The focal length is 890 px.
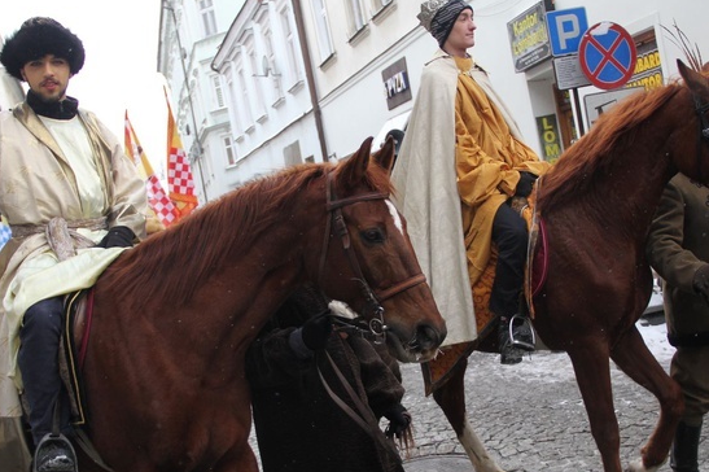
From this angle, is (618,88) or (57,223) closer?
(57,223)

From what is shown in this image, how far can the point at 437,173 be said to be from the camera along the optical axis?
4.35 metres

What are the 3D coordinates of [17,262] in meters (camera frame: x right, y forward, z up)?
(-1.36, 3.64, -0.11)

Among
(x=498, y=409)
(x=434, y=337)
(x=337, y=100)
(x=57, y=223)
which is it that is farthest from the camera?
(x=337, y=100)

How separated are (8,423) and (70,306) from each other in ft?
1.68

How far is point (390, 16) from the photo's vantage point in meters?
18.2

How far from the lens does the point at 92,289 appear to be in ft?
11.0

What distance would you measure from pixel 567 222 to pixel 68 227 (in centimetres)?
221

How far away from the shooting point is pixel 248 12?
29003mm

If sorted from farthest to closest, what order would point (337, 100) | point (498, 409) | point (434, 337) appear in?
point (337, 100), point (498, 409), point (434, 337)

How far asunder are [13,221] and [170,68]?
2422 inches

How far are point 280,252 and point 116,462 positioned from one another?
0.94m

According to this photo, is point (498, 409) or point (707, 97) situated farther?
point (498, 409)

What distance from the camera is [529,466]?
504 centimetres

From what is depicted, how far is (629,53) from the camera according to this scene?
9297 millimetres

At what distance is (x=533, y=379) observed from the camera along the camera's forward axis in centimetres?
738

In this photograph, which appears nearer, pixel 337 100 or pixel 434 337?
pixel 434 337

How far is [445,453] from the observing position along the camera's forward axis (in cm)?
572

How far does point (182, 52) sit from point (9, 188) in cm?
4621

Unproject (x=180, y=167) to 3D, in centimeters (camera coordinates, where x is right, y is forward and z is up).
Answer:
(-274, 1420, 107)

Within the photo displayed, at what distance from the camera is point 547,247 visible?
4041 millimetres

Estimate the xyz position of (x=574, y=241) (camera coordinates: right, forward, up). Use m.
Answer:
(1.00, 4.01, -0.03)

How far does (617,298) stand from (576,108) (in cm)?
734
